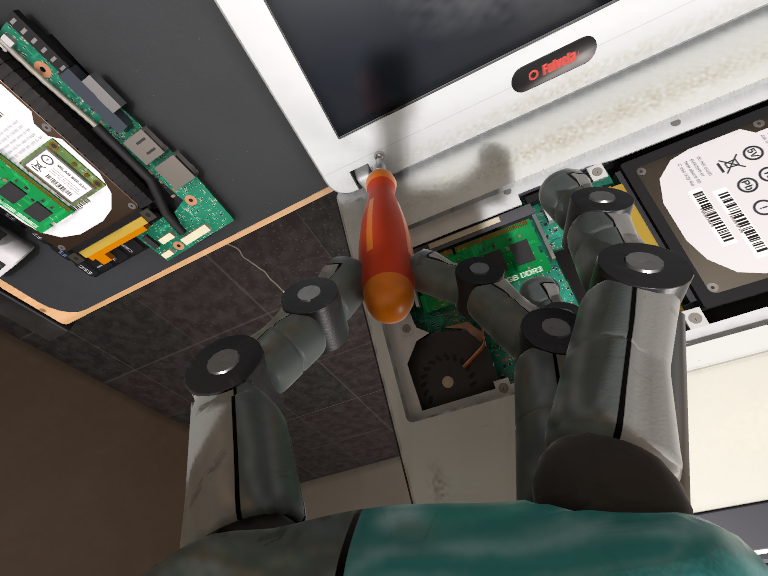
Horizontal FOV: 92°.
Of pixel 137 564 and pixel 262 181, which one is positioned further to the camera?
pixel 137 564

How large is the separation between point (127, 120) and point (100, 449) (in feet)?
5.894

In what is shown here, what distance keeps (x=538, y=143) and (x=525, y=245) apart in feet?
0.182

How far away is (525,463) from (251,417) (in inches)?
2.02

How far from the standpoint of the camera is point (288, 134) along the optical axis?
0.687ft

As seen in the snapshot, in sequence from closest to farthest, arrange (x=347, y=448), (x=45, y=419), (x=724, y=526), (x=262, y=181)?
(x=724, y=526)
(x=262, y=181)
(x=45, y=419)
(x=347, y=448)

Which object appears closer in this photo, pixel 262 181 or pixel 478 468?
pixel 478 468

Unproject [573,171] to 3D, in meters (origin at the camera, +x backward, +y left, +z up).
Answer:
(-0.104, -0.053, 0.033)

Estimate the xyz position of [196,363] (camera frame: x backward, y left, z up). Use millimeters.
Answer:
(-86, 44, -18)

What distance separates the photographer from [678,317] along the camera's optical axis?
0.064 metres

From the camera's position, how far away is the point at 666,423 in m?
0.045

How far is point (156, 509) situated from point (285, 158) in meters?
1.953

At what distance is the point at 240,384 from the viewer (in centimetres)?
8.0

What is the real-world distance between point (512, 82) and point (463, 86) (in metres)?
0.025

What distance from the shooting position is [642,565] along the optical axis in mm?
29

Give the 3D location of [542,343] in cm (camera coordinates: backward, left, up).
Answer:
(-8.0, -3.4, -1.2)

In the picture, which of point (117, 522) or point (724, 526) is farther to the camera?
point (117, 522)

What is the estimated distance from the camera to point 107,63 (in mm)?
181

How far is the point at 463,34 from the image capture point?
17.5 centimetres

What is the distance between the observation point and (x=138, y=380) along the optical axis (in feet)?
5.222

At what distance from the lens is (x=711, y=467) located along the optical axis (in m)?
0.140

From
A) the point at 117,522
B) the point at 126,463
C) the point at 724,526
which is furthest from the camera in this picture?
the point at 126,463

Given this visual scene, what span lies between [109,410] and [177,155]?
182.1 cm
